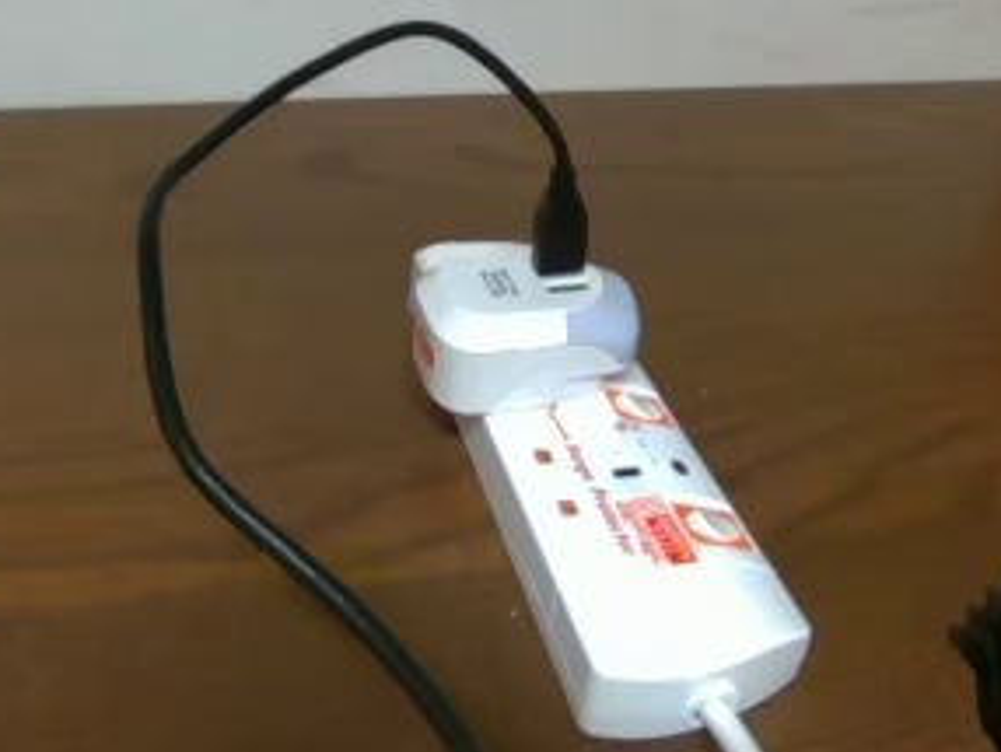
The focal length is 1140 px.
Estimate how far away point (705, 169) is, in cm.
58.0
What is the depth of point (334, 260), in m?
0.48
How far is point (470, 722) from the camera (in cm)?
28.4
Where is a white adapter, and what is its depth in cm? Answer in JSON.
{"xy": [526, 334], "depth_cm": 35.4}
